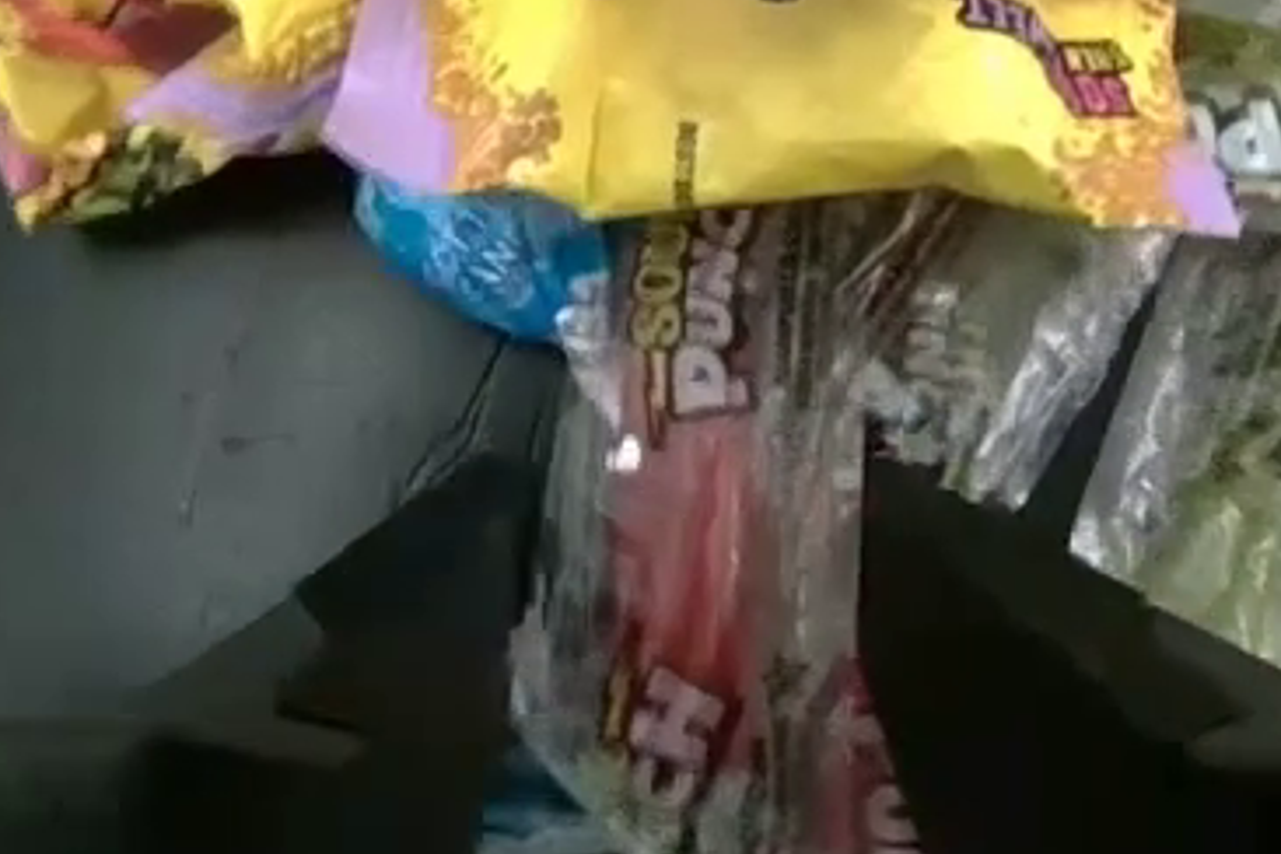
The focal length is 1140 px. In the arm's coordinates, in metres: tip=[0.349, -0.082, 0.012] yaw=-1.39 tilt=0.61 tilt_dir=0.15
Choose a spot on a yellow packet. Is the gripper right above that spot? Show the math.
Yellow packet: at (813, 61)
Going straight down, the gripper lands at: (682, 517)
Gap right in the picture ≈ 0.008 m
Gap up in the picture ≈ 0.032 m
Picture right, in the arm's axes = (cos(yaw), sin(yaw)) = (cos(-1.39), sin(-1.39)) = (0.180, -0.984)
Picture up, in the arm's axes = (-sin(yaw), cos(yaw)) = (0.984, 0.180)
Move = gap right × picture right + gap up × picture up = 0.008 × (0.180, -0.984) + 0.032 × (0.984, 0.180) = (0.033, -0.002) m
Goal = tip + move = (0.349, -0.082) + (0.033, -0.002) = (0.382, -0.084) m
Length of the move = √(0.033² + (-0.002)²) = 0.033 m
Lined up (within 0.02 m)? 0.033 ≥ 0.02, so no
